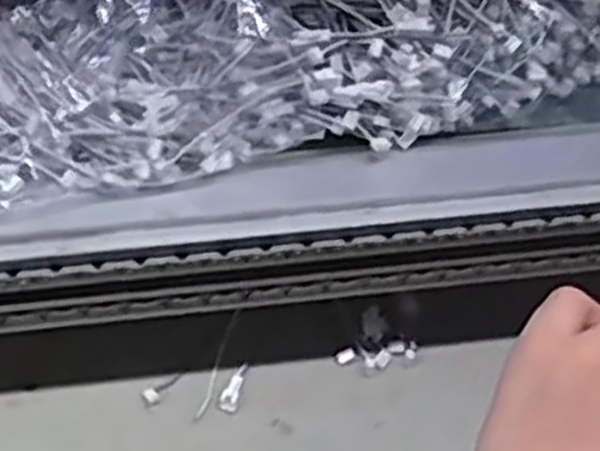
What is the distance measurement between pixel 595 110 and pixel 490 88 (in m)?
0.058

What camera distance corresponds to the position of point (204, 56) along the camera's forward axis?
17.67 inches

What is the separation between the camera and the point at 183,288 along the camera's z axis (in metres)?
0.449

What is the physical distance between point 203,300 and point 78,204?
3.00 inches

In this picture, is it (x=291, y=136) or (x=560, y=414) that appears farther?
(x=291, y=136)

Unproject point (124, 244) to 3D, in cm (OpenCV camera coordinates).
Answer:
(-7.9, 0.9, 42.8)

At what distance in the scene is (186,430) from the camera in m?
0.490

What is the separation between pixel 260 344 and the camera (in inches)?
20.34

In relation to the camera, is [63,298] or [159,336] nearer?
[63,298]

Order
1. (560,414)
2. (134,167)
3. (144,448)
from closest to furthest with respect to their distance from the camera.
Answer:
(560,414)
(134,167)
(144,448)

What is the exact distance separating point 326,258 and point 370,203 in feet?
0.108

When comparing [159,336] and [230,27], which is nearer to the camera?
[230,27]

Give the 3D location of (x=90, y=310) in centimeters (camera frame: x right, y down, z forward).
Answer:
(-9.9, 4.0, 45.0)

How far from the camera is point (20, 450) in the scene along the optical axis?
1.564ft

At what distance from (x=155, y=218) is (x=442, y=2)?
0.172m

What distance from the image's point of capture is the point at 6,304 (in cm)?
43.6

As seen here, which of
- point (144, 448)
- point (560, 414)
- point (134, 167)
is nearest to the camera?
point (560, 414)

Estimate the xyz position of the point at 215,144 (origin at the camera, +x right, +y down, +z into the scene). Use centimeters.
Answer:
(-3.9, -3.7, 44.1)

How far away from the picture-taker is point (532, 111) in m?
0.468

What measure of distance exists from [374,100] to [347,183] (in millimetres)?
41

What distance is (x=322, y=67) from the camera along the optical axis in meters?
0.453

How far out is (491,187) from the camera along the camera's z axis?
1.497ft

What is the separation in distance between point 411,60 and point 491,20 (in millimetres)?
46
